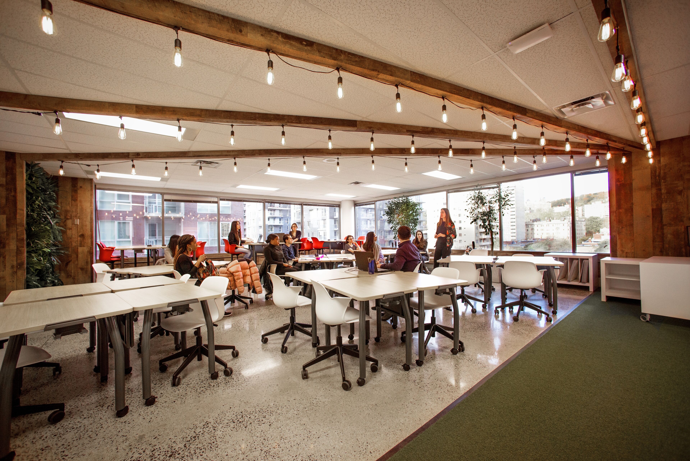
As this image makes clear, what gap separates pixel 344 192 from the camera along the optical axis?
11.1m

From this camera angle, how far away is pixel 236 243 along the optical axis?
24.5 feet

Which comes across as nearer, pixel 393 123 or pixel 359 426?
pixel 359 426

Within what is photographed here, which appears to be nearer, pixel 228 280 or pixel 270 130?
pixel 228 280

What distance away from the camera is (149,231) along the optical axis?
32.3ft

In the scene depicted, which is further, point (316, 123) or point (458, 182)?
point (458, 182)

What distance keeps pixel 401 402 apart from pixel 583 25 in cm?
328

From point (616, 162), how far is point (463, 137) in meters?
3.94

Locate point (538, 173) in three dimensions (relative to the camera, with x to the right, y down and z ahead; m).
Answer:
(5.30, -1.56, 7.67)

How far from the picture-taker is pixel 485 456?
175 centimetres

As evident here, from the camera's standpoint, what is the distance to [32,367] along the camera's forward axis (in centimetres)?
298

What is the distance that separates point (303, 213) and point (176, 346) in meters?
10.1

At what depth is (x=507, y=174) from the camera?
26.9ft

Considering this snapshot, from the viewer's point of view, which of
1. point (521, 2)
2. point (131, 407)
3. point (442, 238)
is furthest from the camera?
point (442, 238)

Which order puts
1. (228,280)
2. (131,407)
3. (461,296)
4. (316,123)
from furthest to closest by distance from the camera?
(461,296) → (316,123) → (228,280) → (131,407)

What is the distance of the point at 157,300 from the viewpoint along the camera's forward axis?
2557mm

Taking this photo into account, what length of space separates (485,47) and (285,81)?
6.22 ft

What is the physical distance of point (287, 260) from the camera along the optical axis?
5.65 m

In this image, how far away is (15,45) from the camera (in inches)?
88.7

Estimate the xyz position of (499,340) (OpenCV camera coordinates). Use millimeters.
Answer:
(1999, 1412, 3609)

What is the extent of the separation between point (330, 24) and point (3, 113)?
4.48 metres

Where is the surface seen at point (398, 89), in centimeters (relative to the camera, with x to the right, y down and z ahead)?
(59, -155, 308)

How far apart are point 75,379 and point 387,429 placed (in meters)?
3.08
